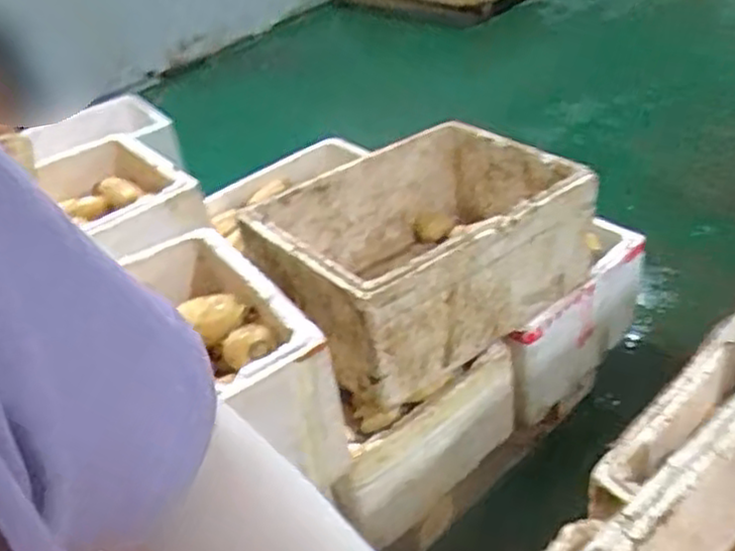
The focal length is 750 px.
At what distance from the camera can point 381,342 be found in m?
1.259

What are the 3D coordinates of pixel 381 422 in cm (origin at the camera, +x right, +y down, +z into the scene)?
(2.7, 28.1, 143.8)

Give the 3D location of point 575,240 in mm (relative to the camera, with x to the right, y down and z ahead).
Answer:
(433, -72, 1519)

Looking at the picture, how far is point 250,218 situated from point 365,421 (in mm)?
454

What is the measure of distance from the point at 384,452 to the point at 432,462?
0.519 ft

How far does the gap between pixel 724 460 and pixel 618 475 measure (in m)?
0.336

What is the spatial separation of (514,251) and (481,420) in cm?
39.4

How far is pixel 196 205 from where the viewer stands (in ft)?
5.452

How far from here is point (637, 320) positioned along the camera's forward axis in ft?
6.894

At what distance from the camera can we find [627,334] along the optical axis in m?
2.059

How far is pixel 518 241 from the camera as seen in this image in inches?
54.52

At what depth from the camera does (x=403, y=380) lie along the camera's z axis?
138.5 cm

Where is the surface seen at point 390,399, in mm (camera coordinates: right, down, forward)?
(42, 222, 1350)

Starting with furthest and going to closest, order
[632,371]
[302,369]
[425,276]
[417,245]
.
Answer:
[632,371]
[417,245]
[425,276]
[302,369]

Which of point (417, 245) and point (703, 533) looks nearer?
point (703, 533)

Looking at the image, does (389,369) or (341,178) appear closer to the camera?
(389,369)

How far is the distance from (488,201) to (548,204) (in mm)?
252

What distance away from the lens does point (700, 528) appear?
550mm

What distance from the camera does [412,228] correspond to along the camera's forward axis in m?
1.789

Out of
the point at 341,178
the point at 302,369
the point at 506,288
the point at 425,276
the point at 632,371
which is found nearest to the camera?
the point at 302,369

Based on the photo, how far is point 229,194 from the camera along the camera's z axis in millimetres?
2169

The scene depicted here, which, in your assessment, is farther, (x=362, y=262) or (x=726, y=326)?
(x=362, y=262)

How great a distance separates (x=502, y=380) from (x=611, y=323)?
48.6cm
